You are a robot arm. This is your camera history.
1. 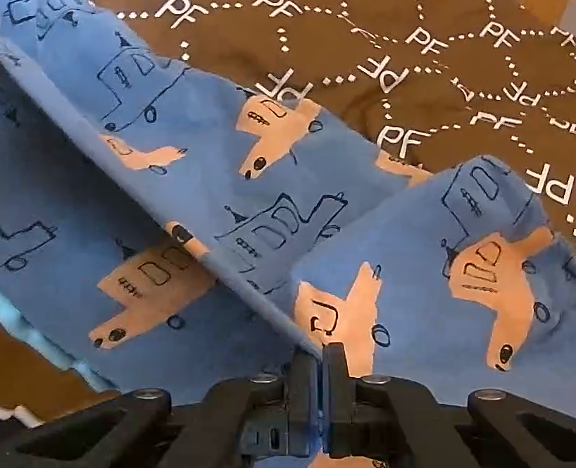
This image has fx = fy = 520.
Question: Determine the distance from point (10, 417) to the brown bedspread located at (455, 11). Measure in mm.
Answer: Approximately 473 mm

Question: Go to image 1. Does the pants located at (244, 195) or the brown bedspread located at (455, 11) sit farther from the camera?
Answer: The brown bedspread

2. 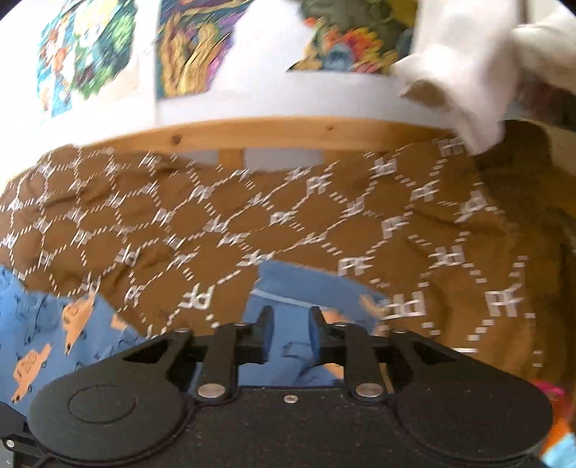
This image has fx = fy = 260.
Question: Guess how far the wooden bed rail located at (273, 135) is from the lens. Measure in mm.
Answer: Approximately 435 mm

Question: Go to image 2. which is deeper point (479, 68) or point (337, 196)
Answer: Point (337, 196)

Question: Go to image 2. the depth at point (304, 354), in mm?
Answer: Approximately 202 mm

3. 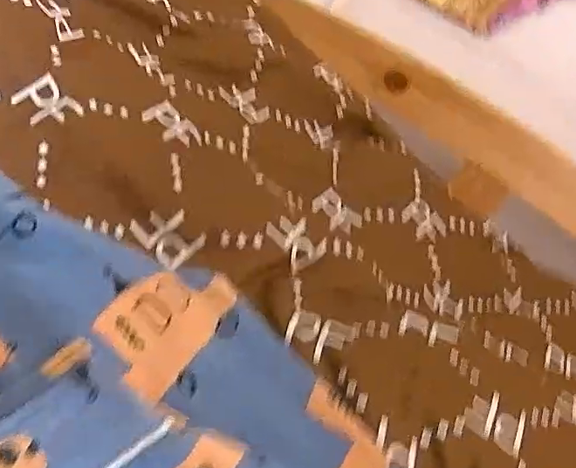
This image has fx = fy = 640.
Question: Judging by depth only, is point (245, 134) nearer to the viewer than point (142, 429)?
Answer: No

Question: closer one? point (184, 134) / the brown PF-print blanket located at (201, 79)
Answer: Point (184, 134)

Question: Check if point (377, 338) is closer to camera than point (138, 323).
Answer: No

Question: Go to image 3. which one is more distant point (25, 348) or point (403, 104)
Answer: Point (403, 104)

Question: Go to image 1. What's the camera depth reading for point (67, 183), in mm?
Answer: Approximately 273 mm

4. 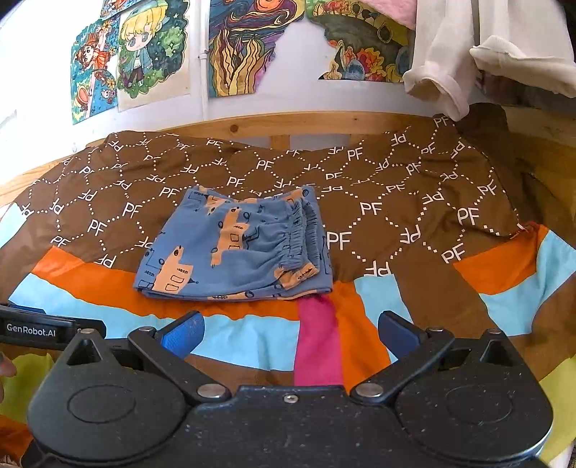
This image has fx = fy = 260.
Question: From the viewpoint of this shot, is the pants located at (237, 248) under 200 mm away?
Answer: No

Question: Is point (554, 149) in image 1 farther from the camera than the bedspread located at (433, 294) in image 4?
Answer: Yes

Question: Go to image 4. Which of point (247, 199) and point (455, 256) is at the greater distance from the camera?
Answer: Point (247, 199)

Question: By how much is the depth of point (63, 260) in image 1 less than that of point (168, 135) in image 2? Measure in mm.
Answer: 208 mm

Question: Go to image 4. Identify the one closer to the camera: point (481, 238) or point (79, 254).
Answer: Point (481, 238)

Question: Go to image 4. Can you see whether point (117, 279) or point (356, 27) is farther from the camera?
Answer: Point (356, 27)

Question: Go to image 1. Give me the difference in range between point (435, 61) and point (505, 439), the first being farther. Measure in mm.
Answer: Approximately 357 mm

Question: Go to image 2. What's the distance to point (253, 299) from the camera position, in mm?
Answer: Approximately 241 mm

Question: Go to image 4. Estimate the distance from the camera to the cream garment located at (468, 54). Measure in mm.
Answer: Approximately 259 mm

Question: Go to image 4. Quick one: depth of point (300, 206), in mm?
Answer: Approximately 320 mm

